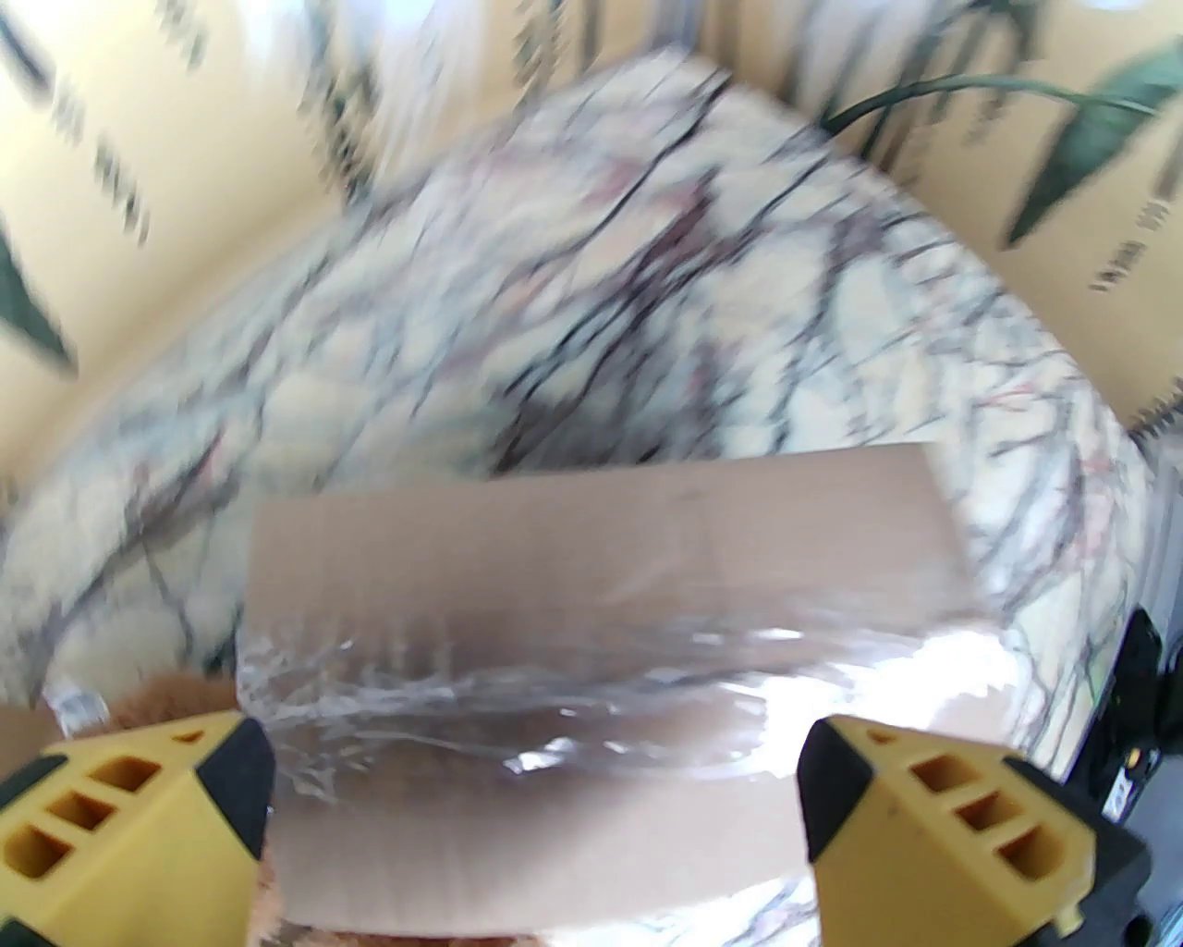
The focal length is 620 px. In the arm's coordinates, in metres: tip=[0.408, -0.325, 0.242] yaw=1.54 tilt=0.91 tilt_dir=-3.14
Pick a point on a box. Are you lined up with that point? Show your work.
Box: pixel (536, 702)
Spot straight below the gripper: (516, 734)
Error right in the picture: about 0.005 m
Error up in the picture: about 0.008 m
Picture right, in the arm's axes = (cos(yaw), sin(yaw)) = (cos(1.54), sin(1.54)) = (0.031, 1.000)
Picture up, in the arm's axes = (-sin(yaw), cos(yaw)) = (-1.000, 0.031)
Move = error right * picture right + error up * picture up = 0.005 * (0.031, 1.000) + 0.008 * (-1.000, 0.031) = (-0.008, 0.005) m
New position = tip + move = (0.408, -0.325) + (-0.008, 0.005) = (0.400, -0.320) m
Distance to move = sqrt((-0.008)^2 + 0.005^2) = 0.009 m
Lined up (within 0.02 m)? 0.009 < 0.02, so yes
